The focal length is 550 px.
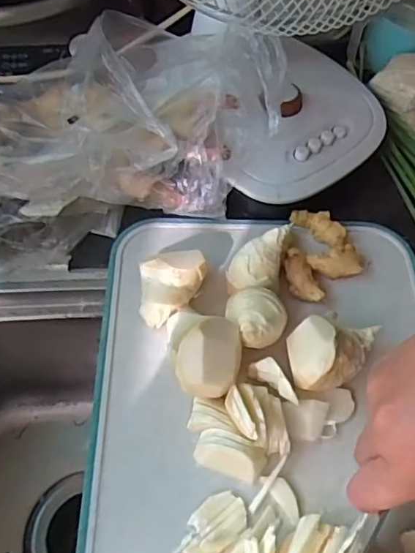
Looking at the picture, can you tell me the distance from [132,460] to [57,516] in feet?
0.689

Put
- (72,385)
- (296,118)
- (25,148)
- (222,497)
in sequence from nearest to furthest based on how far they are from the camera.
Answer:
1. (222,497)
2. (25,148)
3. (296,118)
4. (72,385)

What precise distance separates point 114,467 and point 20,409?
0.236 metres

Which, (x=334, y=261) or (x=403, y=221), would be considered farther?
(x=403, y=221)

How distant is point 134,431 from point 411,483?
0.669ft

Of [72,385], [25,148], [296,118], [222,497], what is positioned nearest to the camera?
[222,497]

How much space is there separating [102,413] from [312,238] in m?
0.240

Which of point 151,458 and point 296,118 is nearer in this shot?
point 151,458

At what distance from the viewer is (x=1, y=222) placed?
47.2cm

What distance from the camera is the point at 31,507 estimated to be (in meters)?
0.563

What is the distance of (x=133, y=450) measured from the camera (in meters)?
0.399

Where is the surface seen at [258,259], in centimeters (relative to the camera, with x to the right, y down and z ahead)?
(4.1, -1.4, 44.2)

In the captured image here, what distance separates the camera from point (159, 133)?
0.451 m

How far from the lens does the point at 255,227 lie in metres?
0.513

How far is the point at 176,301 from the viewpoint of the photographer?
0.439 meters

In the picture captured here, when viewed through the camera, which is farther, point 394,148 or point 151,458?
point 394,148

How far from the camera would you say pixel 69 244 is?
19.24 inches

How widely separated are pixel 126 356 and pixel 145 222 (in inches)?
5.12

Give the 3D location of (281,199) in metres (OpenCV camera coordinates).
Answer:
(0.067, -0.070, 0.495)

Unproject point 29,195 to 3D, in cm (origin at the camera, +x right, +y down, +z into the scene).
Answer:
(-15.1, -6.9, 47.2)

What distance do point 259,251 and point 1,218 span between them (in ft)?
0.726

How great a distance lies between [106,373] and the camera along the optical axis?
0.430 metres

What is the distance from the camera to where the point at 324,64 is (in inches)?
22.73
